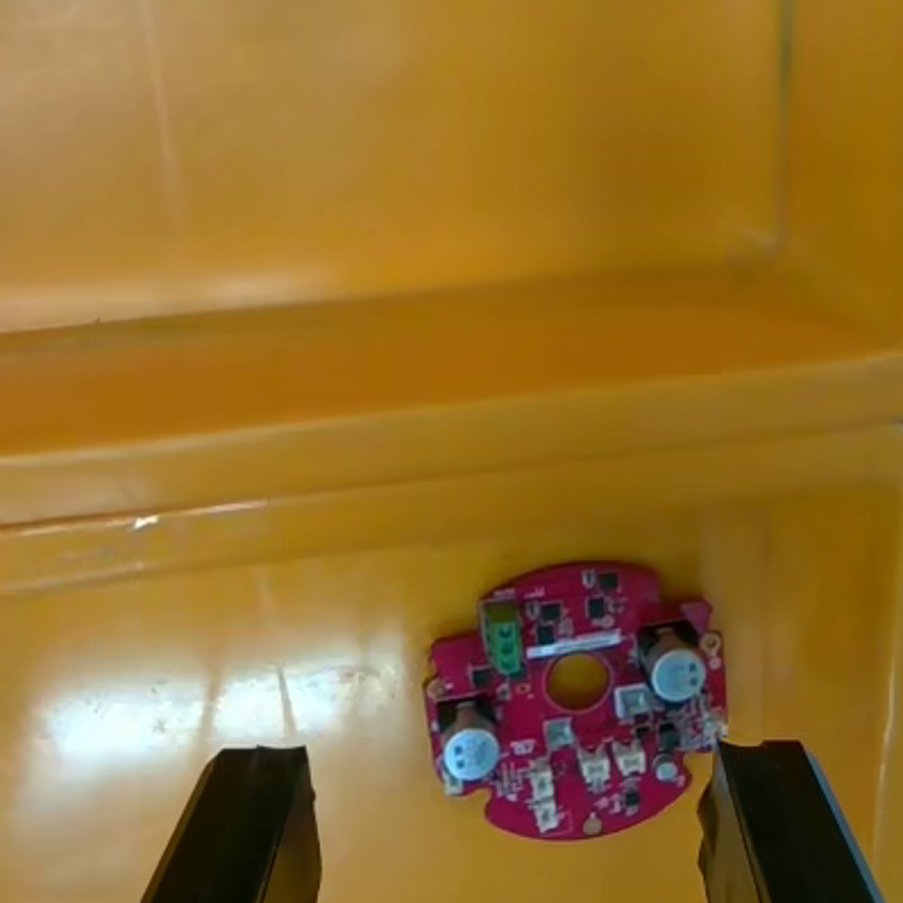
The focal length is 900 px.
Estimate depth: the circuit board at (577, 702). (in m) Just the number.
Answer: 0.271
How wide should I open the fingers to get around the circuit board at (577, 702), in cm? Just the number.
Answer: 9.1
